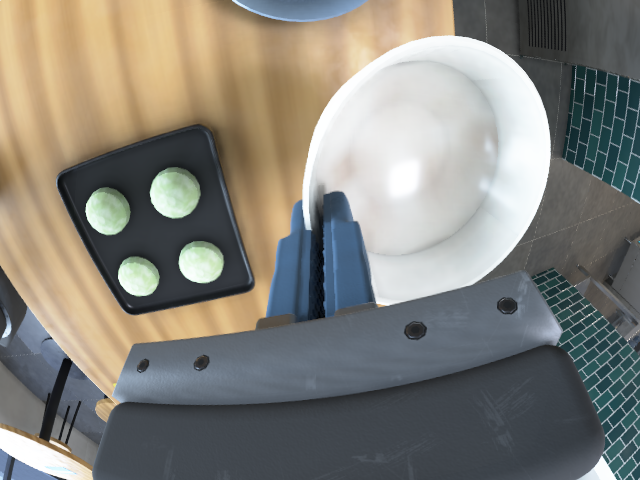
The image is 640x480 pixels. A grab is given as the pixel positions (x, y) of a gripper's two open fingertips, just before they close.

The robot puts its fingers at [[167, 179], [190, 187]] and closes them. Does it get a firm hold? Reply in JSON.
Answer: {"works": false, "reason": "too_narrow"}

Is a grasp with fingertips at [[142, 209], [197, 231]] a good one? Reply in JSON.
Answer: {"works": false, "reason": "misses"}

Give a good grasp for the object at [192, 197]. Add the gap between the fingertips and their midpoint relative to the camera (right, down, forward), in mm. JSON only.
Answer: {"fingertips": [[146, 173], [207, 203]], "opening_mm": 69, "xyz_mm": [-140, -50, 282]}

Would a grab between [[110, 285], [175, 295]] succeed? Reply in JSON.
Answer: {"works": false, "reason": "slips"}

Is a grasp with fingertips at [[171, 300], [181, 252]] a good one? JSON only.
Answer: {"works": false, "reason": "misses"}

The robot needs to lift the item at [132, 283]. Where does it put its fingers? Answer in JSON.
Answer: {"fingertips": [[114, 257], [167, 281]]}

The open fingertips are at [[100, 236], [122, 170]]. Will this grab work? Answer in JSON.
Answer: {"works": true}

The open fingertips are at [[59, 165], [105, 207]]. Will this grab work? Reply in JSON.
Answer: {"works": false, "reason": "finger_hits_object"}

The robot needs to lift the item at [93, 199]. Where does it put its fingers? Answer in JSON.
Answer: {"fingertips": [[88, 184], [135, 226]]}

